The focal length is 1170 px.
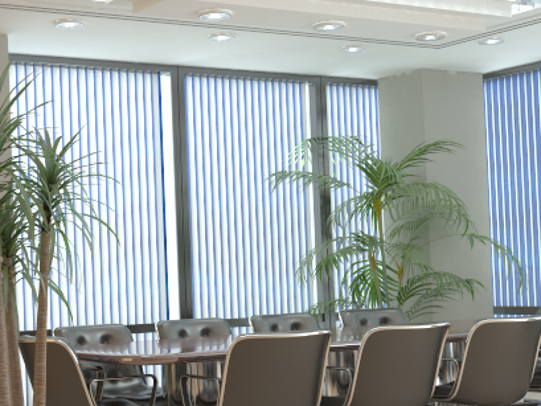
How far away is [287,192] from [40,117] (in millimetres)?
2640

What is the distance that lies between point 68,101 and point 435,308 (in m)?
3.95

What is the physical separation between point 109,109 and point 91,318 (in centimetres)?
181

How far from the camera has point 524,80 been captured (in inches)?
454

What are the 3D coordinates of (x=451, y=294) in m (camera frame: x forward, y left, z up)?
(11.23, -1.68, -0.86)

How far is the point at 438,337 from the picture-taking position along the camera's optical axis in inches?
272

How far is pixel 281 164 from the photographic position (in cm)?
1111

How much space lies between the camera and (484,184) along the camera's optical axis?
1159 cm

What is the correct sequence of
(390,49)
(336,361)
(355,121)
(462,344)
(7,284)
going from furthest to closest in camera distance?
(355,121)
(390,49)
(462,344)
(336,361)
(7,284)

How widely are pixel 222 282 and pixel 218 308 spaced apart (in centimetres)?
26

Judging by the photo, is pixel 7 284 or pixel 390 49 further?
pixel 390 49

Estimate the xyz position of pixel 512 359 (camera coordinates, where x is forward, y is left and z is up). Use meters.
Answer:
(7.30, -1.46, -0.95)

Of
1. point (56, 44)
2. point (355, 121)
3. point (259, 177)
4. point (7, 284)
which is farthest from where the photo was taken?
point (355, 121)

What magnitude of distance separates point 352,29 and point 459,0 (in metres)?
0.75

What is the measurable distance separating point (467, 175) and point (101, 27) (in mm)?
4358

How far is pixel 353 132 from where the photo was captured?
11648 mm

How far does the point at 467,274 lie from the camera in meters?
11.4

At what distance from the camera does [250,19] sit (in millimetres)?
7800

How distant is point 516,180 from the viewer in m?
11.5

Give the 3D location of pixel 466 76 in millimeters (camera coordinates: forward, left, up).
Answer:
(11549, -1849, 1209)

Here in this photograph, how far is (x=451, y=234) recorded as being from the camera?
37.0 ft

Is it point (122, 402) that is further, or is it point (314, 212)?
point (314, 212)

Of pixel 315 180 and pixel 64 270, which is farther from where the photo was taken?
pixel 315 180
